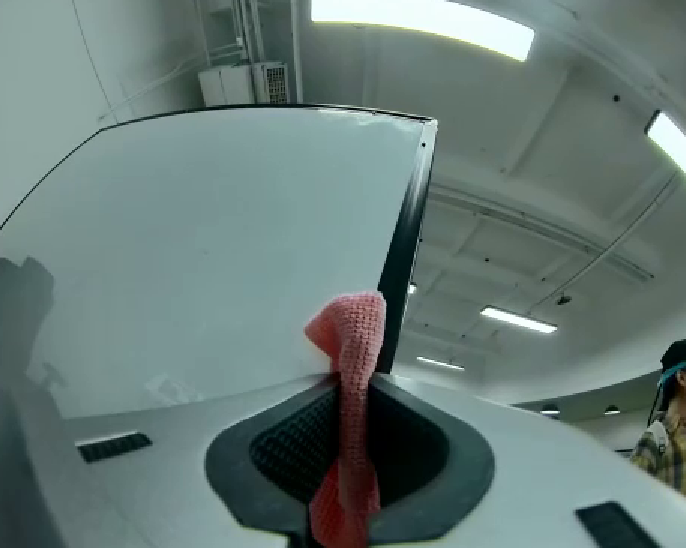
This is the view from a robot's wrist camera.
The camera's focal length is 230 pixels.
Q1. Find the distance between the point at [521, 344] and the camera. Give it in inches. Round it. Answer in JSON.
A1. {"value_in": 147}

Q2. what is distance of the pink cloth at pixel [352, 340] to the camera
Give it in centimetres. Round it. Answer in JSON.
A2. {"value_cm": 10}

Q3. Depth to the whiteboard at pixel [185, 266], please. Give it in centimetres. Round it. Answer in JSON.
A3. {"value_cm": 17}

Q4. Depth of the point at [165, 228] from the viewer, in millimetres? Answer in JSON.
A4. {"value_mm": 197}

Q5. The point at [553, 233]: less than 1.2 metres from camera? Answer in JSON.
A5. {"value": false}

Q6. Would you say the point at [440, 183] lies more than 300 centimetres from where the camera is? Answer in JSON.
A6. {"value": false}

